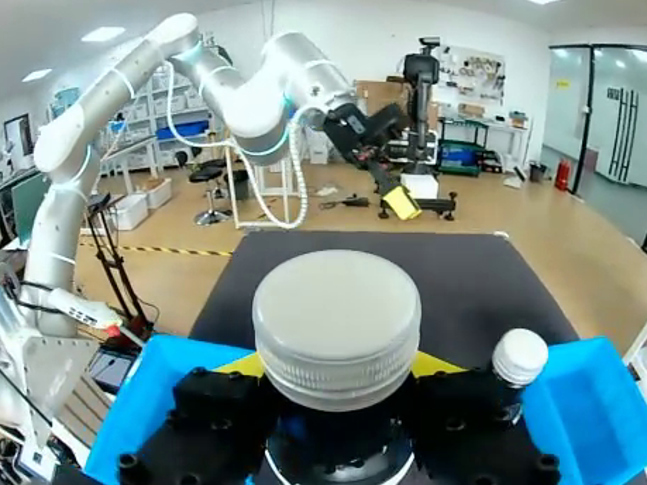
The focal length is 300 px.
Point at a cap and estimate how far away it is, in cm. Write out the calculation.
Location: (334, 313)
Edge pixels: (255, 330), (419, 330)
Size in pixels = 419 - 255 = 164 px
Real size ≈ 4.3 cm
Depth = focal length × real size / size in pixels = 300 × 4.3 / 164 = 7.9 cm
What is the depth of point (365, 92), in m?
3.77
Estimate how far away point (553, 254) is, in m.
2.12
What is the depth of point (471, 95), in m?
3.95
